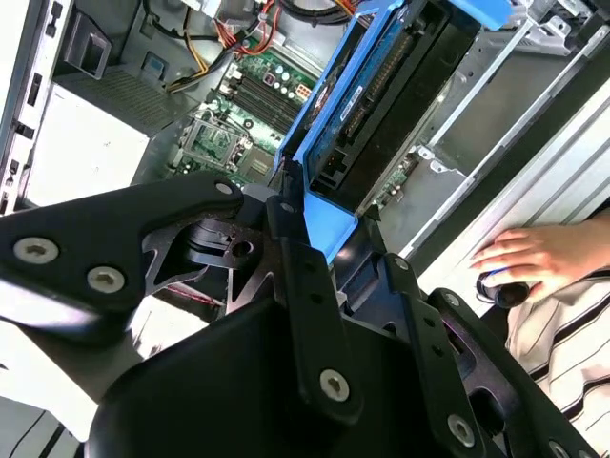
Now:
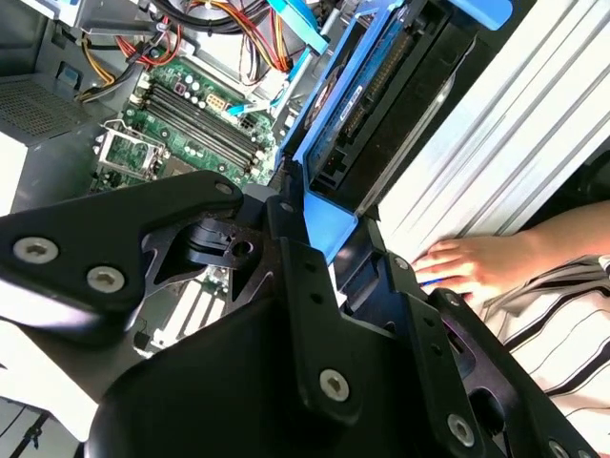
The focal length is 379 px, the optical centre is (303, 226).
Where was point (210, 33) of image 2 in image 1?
[314, 24]
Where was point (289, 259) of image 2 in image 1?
on the gripper
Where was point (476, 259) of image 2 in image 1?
[545, 248]
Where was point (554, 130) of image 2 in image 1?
out of view
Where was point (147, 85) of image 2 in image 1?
[239, 75]
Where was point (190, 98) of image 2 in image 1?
[279, 88]
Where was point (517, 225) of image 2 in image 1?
[583, 215]
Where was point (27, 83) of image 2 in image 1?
[122, 73]
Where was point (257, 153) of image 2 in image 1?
hidden
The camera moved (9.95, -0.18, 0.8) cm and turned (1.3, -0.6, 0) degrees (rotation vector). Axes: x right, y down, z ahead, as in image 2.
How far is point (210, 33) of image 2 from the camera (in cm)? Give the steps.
Same point in image 1: (314, 24)
Lens distortion: small
Without the rotation = (314, 24) rotated by (-1.3, 0.6, 0) degrees = (318, 35)
Disparity in x = 318 - 210 = 108 px
Pixels from centre = 318 - 303 = 15 px
Depth = (focal length * move right - pixels from centre * move ahead) / disparity = (379 * 9.95 - 15 * 0.8) / 108 = (3771.05 - 12) / 108 = 3759.05 / 108 = 34.8 cm
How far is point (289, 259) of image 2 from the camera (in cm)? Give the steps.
Same point in image 1: it moves with the camera, so can't triangulate
Estimated depth ≈ 8.9 cm
